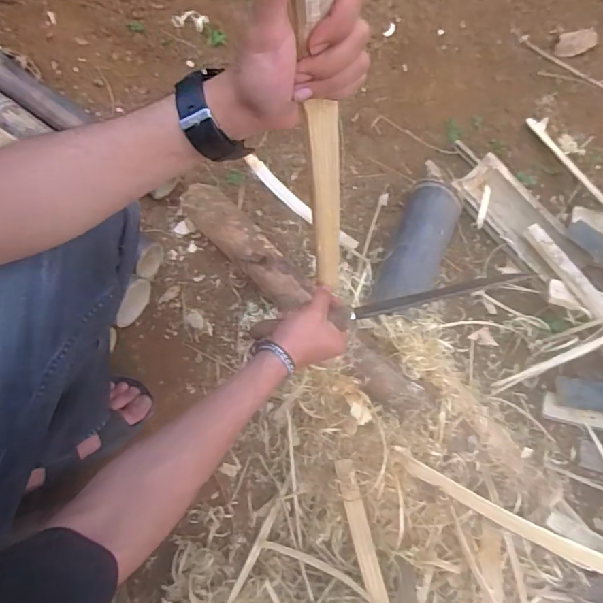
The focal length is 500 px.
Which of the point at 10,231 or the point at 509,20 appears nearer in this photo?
the point at 10,231

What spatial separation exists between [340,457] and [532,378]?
326 millimetres

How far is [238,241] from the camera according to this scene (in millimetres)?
790

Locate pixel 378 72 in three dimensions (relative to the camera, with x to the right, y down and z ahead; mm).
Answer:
(152, -453, 988)

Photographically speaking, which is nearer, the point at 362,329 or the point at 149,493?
the point at 149,493

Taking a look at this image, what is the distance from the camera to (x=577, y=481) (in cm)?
72.4

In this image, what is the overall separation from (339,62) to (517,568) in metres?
0.647

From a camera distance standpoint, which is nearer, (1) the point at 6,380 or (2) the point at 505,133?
(1) the point at 6,380

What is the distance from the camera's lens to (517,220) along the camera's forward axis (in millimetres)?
849

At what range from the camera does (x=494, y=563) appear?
634mm

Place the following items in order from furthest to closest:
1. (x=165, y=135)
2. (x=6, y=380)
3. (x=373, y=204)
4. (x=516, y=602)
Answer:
1. (x=373, y=204)
2. (x=516, y=602)
3. (x=6, y=380)
4. (x=165, y=135)

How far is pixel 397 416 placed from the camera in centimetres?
71.7

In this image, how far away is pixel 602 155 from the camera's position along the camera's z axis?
929 millimetres

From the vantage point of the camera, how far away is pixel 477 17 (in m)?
1.025

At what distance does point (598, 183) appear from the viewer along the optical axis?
2.985 feet

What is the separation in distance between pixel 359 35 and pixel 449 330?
0.570 m

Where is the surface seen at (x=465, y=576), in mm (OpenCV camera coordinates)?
(208, 347, 631)

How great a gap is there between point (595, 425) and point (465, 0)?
34.23 inches

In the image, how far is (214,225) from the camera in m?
0.802

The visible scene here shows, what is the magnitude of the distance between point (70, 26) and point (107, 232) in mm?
748

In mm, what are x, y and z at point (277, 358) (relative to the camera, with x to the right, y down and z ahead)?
(-26, 61, 535)

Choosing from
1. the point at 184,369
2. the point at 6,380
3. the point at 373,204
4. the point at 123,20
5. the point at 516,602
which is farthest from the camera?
the point at 123,20

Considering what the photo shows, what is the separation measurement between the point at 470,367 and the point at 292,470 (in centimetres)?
32.2
